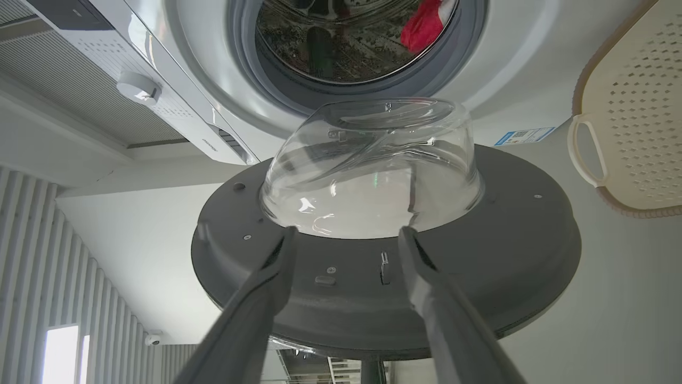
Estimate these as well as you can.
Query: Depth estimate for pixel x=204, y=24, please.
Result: The range from the camera to pixel x=204, y=24 is 0.312 m.
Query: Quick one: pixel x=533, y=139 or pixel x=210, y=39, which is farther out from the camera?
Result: Checking pixel x=210, y=39 against pixel x=533, y=139, the farther from the camera turns out to be pixel x=533, y=139.
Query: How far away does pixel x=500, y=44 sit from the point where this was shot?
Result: From the viewpoint of this photo, pixel x=500, y=44 is 0.368 m away.
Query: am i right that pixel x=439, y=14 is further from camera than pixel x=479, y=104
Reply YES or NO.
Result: NO
